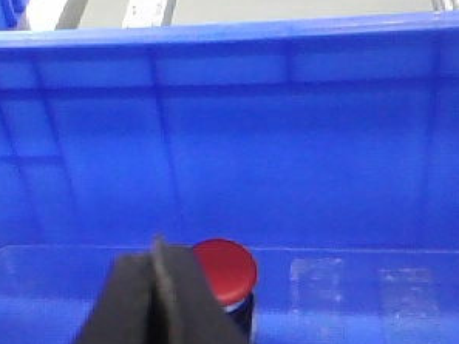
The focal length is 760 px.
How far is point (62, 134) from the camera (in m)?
0.424
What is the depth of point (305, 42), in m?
0.364
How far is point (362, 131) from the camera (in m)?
0.393
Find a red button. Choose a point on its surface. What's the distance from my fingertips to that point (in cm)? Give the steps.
Where the fingertips would meet: pixel (154, 306), depth ≈ 11.7 cm
Red button: pixel (227, 264), depth ≈ 36.4 cm
Forward = object depth - fingertip depth = 36.4 - 11.7 = 24.7 cm
Right of the fingertips ≈ 3.7 cm
Down from the fingertips ≈ 4.7 cm
Straight-line distance = √(forward² + right² + down²) = √(24.7² + 3.7² + 4.7²) = 25.4 cm
